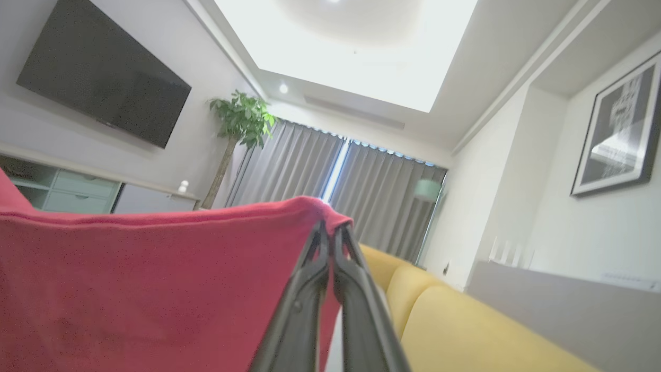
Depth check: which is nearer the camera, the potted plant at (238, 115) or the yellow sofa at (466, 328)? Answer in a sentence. The closer one is the yellow sofa.
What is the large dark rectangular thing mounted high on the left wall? It is a flat-screen television.
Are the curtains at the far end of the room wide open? No, they are mostly drawn, with just a narrow gap of light between them.
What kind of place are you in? I am indoors, in what looks like a living room.
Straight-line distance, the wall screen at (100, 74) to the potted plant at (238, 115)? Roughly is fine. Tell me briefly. Close to 1.4 metres.
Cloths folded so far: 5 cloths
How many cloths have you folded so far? 5 cloths
